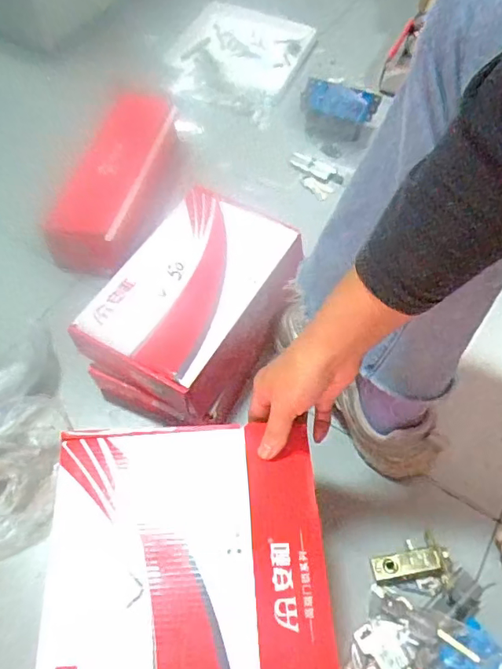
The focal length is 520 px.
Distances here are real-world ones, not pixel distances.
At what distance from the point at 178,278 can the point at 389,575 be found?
0.378 meters

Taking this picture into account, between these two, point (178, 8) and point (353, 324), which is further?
point (178, 8)

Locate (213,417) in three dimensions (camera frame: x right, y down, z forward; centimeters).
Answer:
(-4.1, 9.1, 56.2)

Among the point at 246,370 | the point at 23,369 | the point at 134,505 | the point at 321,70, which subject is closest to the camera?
the point at 134,505

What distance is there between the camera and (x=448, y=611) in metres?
0.500

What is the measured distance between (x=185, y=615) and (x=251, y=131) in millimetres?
721

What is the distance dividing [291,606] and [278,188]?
0.605 metres

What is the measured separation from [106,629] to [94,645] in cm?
1.2

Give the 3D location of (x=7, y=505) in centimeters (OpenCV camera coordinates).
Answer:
(-25.3, 17.7, 52.5)

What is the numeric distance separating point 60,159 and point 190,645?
0.928 meters

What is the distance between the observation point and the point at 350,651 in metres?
0.486

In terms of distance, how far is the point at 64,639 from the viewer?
0.347m

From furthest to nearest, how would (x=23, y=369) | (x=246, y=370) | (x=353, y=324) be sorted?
(x=246, y=370), (x=23, y=369), (x=353, y=324)

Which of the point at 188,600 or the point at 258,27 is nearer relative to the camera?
the point at 188,600

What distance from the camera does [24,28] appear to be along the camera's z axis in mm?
900

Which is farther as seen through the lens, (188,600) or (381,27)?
(381,27)

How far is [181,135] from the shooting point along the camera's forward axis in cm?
81.8

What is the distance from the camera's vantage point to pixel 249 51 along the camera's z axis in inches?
36.96

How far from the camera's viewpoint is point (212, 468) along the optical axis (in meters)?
0.410

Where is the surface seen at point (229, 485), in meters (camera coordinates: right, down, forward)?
(-0.017, 0.119, 0.405)

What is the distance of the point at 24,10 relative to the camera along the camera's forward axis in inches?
34.18

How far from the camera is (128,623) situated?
1.157ft
